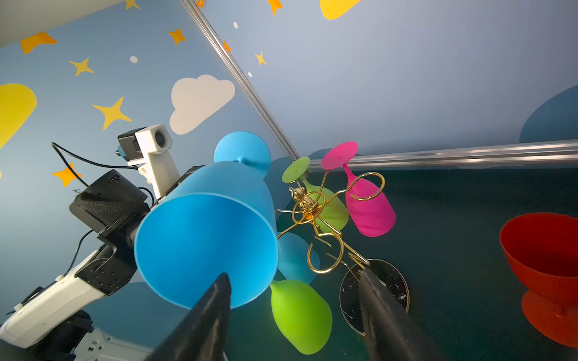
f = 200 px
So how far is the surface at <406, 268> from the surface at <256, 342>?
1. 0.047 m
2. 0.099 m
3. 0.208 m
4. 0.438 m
4. 0.438 m
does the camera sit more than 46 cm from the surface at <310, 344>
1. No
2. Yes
1. No
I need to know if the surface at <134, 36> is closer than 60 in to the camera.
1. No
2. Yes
2. Yes
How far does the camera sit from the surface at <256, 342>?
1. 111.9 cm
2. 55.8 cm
2. 55.8 cm
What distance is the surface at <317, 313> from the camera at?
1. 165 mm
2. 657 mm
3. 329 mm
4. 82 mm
3. 329 mm
